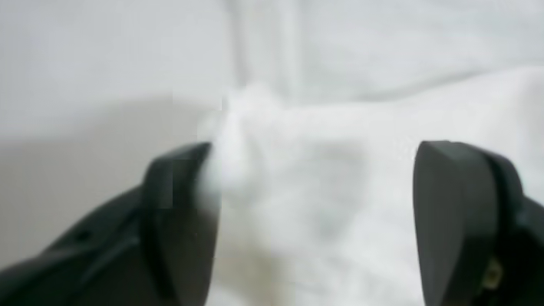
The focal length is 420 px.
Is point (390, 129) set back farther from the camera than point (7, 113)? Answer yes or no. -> no
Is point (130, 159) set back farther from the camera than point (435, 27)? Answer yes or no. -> yes
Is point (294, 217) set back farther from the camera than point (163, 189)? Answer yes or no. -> yes
